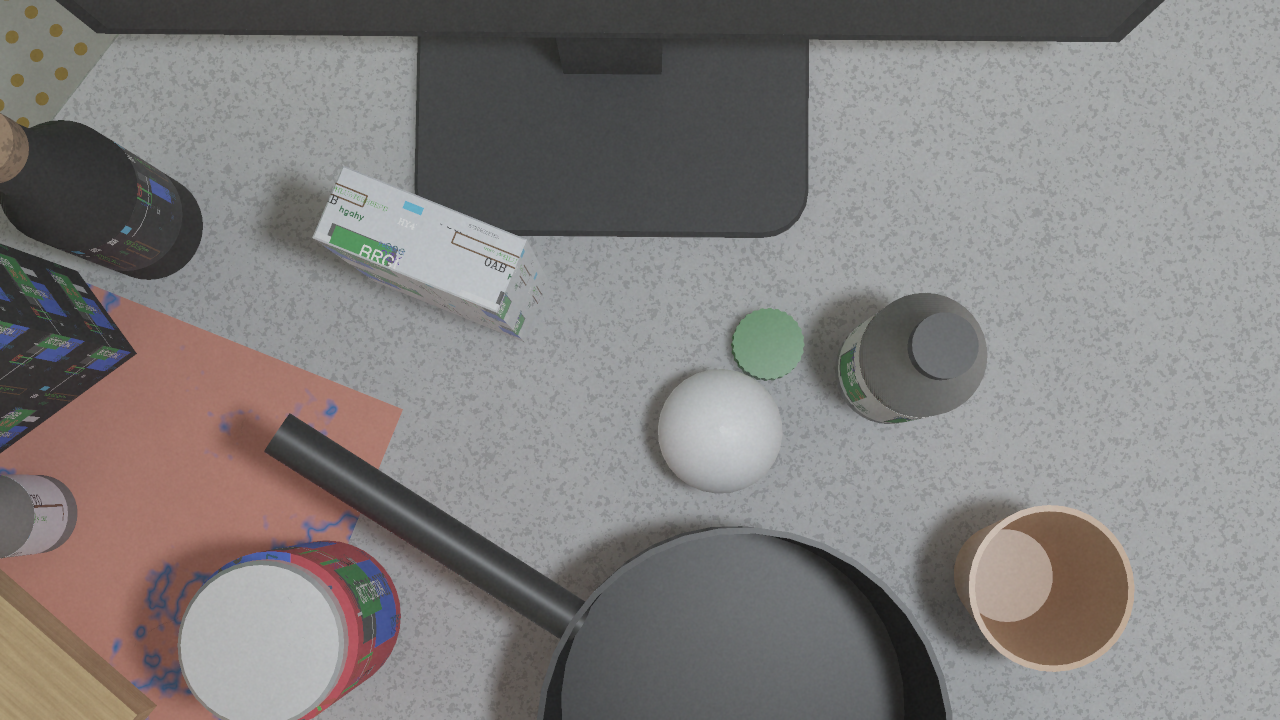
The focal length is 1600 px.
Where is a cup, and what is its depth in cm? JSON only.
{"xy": [1047, 587], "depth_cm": 87.7}
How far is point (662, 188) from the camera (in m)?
0.889
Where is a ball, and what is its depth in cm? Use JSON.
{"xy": [720, 431], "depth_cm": 82.2}
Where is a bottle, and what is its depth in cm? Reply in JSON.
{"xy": [96, 199], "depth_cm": 74.7}
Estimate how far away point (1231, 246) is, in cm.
89.4
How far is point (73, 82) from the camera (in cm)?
156.5
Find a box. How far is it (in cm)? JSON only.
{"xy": [433, 253], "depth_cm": 73.1}
